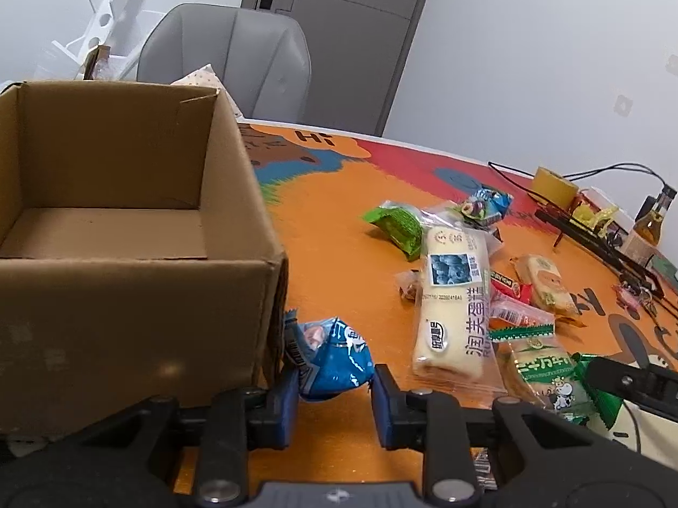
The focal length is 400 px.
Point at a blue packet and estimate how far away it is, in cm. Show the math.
Position in the image: (333, 359)
Edge pixels: (292, 360), (360, 336)
Apparent size = √((360 − 292)² + (360 − 336)²) = 72 px
Real size ≈ 2.8 cm
Depth = focal length × real size ÷ apparent size = 400 × 2.8 ÷ 72 = 15.6 cm
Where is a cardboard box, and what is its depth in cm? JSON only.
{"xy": [40, 247], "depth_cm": 21.2}
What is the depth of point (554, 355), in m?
0.23
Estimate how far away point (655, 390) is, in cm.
14.3
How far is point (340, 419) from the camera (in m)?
0.19
